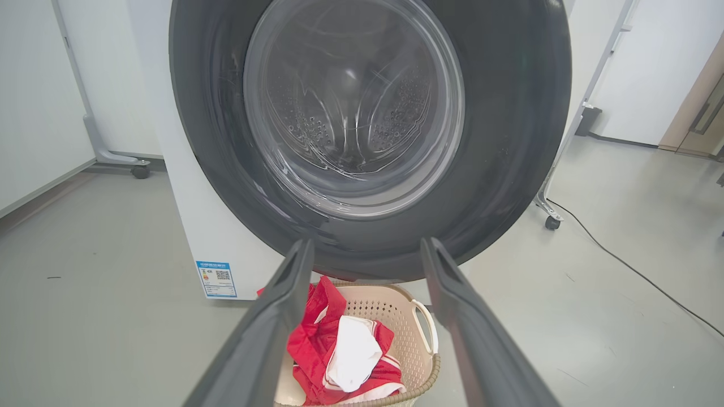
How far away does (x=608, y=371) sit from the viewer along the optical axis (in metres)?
0.573

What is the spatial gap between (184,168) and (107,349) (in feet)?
1.193

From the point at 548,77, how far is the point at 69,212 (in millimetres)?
1085

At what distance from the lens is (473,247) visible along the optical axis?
1.137 feet

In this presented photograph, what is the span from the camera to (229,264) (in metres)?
0.530

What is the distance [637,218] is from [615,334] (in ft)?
2.810

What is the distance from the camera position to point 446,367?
0.597 metres

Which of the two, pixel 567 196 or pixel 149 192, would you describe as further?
pixel 567 196

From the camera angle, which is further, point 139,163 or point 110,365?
point 139,163

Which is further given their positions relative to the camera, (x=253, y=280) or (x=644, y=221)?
(x=644, y=221)

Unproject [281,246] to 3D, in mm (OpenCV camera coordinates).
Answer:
(-129, 48, 434)

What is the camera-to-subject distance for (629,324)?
0.692 meters

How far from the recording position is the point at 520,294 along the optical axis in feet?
2.428

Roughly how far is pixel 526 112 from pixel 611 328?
0.728 meters

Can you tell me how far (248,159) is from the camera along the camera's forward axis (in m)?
0.423

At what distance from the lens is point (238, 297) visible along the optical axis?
58.2cm

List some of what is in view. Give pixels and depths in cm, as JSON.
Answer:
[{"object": "washing machine door", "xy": [509, 142], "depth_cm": 29.5}]

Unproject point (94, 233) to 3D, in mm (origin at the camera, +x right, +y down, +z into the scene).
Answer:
(-688, 44, 672)
